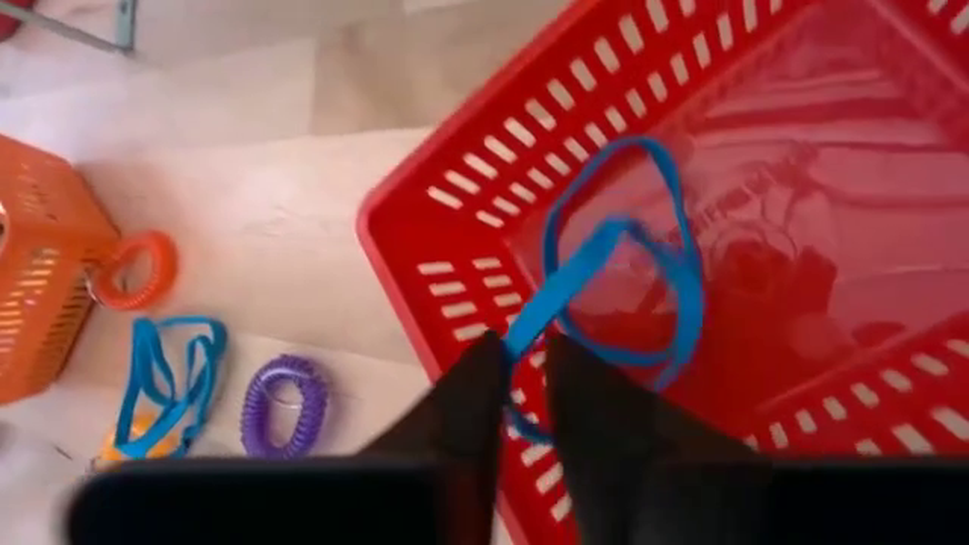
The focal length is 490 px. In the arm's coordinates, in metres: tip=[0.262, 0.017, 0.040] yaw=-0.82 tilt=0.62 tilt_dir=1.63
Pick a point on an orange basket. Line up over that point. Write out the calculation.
Orange basket: pixel (58, 229)
Where the gripper would land: (595, 332)
Error right in the picture ≈ -0.269 m
Error up in the picture ≈ 0.042 m
Picture right, in the arm's axes = (cos(yaw), sin(yaw)) = (cos(-0.82), sin(-0.82)) = (0.682, -0.731)
Picture up, in the arm's axes = (-sin(yaw), cos(yaw)) = (0.731, 0.682)
Move = error right × picture right + error up × picture up = -0.269 × (0.682, -0.731) + 0.042 × (0.731, 0.682) = (-0.153, 0.225) m
New position = tip + move = (0.262, 0.017) + (-0.153, 0.225) = (0.109, 0.242) m
Length of the move = √((-0.153)² + 0.225²) = 0.272 m
Lined up to begin with (within 0.02 m)? 0.272 ≥ 0.02, so no
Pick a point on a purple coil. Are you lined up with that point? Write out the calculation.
Purple coil: pixel (291, 368)
Where the gripper would land: (595, 332)
Error right in the picture ≈ -0.127 m
Error up in the picture ≈ -0.021 m
Picture right, in the arm's axes = (cos(yaw), sin(yaw)) = (cos(-0.82), sin(-0.82)) = (0.682, -0.731)
Picture up, in the arm's axes = (-sin(yaw), cos(yaw)) = (0.731, 0.682)
Move = error right × picture right + error up × picture up = -0.127 × (0.682, -0.731) + (-0.021) × (0.731, 0.682) = (-0.102, 0.079) m
New position = tip + move = (0.262, 0.017) + (-0.102, 0.079) = (0.160, 0.096) m
Length of the move = √((-0.102)² + 0.079²) = 0.129 m
Lined up (within 0.02 m)? 0.129 ≥ 0.02, so no
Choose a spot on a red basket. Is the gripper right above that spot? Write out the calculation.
Red basket: pixel (798, 97)
Where the gripper would land: (595, 332)
Error right in the picture ≈ 0.055 m
Error up in the picture ≈ 0.066 m
Picture right, in the arm's axes = (cos(yaw), sin(yaw)) = (cos(-0.82), sin(-0.82)) = (0.682, -0.731)
Picture up, in the arm's axes = (-sin(yaw), cos(yaw)) = (0.731, 0.682)
Move = error right × picture right + error up × picture up = 0.055 × (0.682, -0.731) + 0.066 × (0.731, 0.682) = (0.086, 0.005) m
New position = tip + move = (0.262, 0.017) + (0.086, 0.005) = (0.348, 0.022) m
Length of the move = √(0.086² + 0.005²) = 0.086 m
Lined up (within 0.02 m)? 0.086 ≥ 0.02, so no
